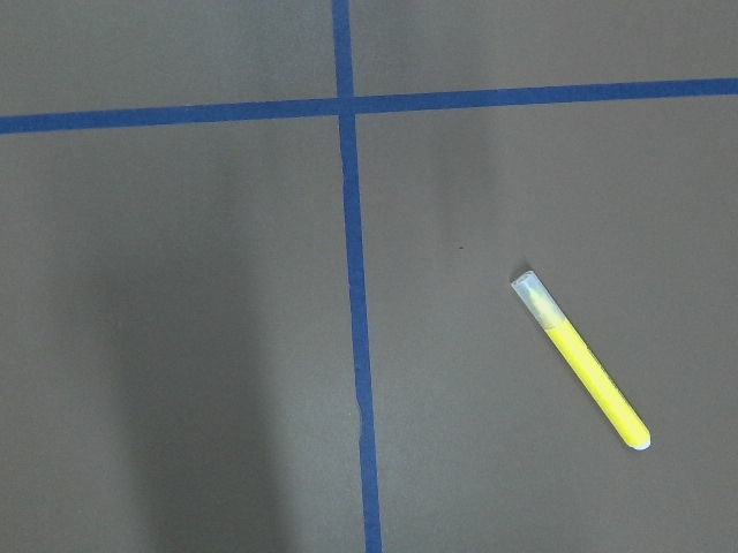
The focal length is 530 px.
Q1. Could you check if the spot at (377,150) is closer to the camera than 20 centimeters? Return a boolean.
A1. False

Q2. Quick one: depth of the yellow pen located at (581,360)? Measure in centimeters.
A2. 33.3 centimeters

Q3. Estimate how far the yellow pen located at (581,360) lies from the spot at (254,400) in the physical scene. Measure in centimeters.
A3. 20.6 centimeters

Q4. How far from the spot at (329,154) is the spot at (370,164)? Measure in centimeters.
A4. 2.6 centimeters

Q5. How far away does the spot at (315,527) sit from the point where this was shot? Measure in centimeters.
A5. 33.8 centimeters

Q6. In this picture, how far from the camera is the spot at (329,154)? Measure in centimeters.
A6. 32.4 centimeters

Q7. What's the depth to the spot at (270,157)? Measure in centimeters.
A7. 32.2 centimeters

